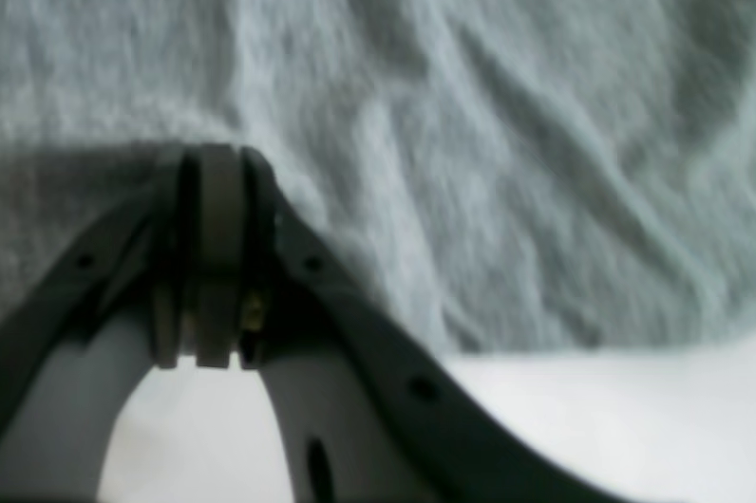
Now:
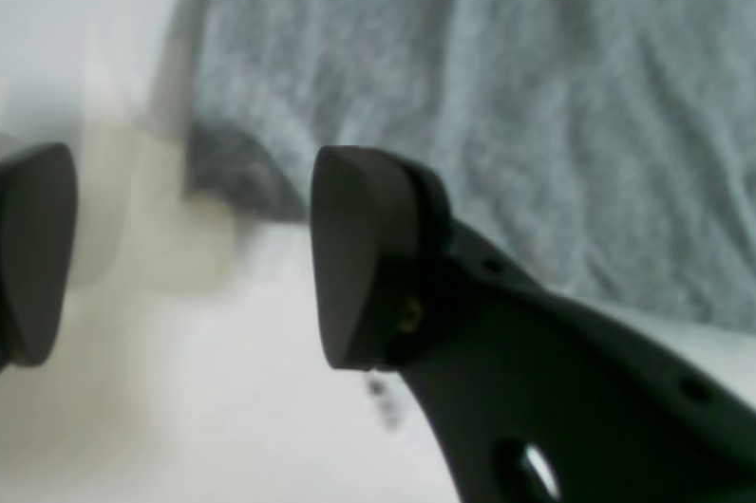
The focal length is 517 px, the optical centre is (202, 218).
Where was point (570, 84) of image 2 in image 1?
[393, 106]
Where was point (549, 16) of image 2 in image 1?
[347, 32]
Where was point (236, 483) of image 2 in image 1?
out of view
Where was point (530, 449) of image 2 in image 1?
on the gripper
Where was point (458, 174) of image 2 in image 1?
hidden
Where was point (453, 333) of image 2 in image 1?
on the gripper
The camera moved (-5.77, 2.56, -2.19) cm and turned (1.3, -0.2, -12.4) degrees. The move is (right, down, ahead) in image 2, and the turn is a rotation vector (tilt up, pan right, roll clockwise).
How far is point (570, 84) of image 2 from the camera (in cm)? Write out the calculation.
Match in image 1: (393, 106)
Lens distortion: small
With the camera's turn undone = (393, 106) rotated by (-1.3, 0.2, 12.4) degrees = (413, 162)
Disparity in x = 413 − 570 = -157 px
Pixels from centre = 413 − 202 = 211 px
Depth = (focal length × move right − pixels from centre × move ahead) / disparity = (517 × (-5.77) − 211 × (-2.19)) / (-157) = (-2983.09 − (-462.09)) / (-157) = -2521 / (-157) = 16.1 cm
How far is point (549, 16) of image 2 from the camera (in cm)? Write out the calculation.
Match in image 1: (347, 32)
Lens distortion: small
With the camera's turn undone = (347, 32) rotated by (-1.3, 0.2, 12.4) degrees = (383, 80)
Disparity in x = 383 − 549 = -166 px
Pixels from centre = 383 − 202 = 181 px
Depth = (focal length × move right − pixels from centre × move ahead) / disparity = (517 × (-5.77) − 181 × (-2.19)) / (-166) = (-2983.09 − (-396.39)) / (-166) = -2586.7 / (-166) = 15.6 cm
